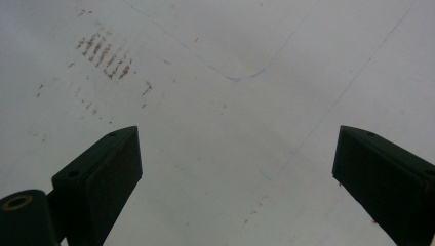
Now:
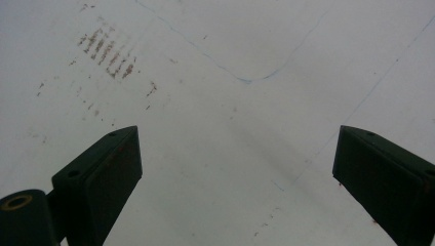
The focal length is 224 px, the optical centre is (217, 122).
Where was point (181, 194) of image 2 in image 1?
[175, 186]
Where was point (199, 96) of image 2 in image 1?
[192, 94]
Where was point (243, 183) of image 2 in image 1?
[234, 174]
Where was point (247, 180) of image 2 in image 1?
[237, 171]
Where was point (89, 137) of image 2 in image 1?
[88, 135]
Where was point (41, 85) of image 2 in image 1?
[41, 86]
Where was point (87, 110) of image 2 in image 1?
[86, 109]
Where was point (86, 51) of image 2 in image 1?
[84, 54]
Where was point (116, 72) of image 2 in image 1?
[113, 73]
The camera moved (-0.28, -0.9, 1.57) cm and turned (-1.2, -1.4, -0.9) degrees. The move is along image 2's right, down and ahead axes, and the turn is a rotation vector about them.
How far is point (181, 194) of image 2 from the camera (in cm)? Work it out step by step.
In image 1: (175, 186)
Lens distortion: small
Without the rotation = (175, 186) rotated by (1.2, 1.4, 0.9) degrees = (180, 180)
Shift in y = 180 - 194 = -14 px
Pixels from centre = 180 - 122 = 58 px
Depth = (focal length * move down - pixels from centre * move ahead) / shift = (224 * (-0.9) - 58 * 1.57) / (-14) = (-201.6 - 91.06) / (-14) = -292.66 / (-14) = 20.9 cm
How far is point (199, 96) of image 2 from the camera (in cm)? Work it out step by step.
In image 1: (192, 94)
Lens distortion: small
Without the rotation = (192, 94) rotated by (1.2, 1.4, 0.9) degrees = (198, 89)
Shift in y = 89 - 96 = -7 px, too small to triangulate
Estimated depth ≈ 21.4 cm
